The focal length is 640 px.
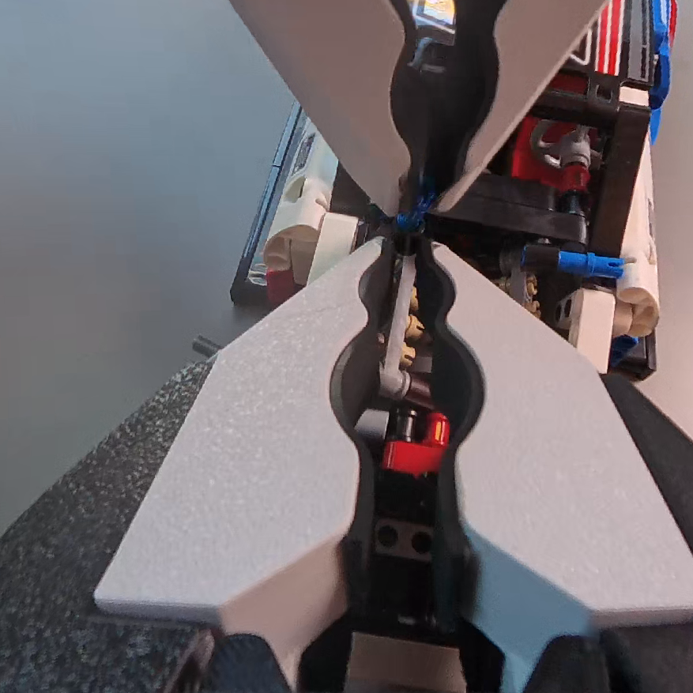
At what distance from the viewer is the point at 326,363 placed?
0.318 feet

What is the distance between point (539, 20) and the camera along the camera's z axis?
88 mm

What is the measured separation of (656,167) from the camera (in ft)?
0.724

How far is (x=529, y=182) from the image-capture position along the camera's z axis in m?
0.148

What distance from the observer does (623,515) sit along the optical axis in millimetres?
71

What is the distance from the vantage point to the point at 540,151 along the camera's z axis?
154 millimetres

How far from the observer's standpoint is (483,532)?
71 millimetres

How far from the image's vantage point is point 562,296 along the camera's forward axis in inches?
5.99

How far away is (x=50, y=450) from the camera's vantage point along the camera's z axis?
17.7 centimetres
